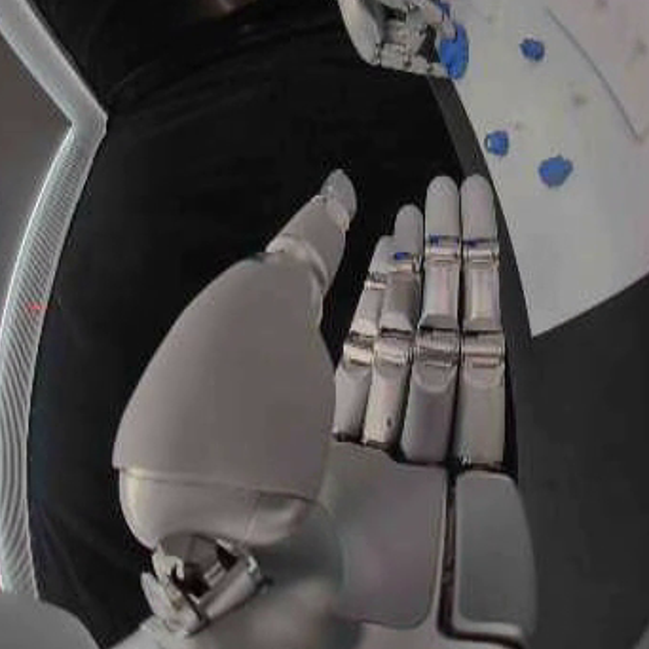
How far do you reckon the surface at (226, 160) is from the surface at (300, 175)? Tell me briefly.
Somewhere around 31.4 centimeters.
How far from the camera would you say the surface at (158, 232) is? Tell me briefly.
Somewhere near 80.3 centimeters.
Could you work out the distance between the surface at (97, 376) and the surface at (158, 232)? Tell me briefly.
Estimated: 49.3 centimeters.
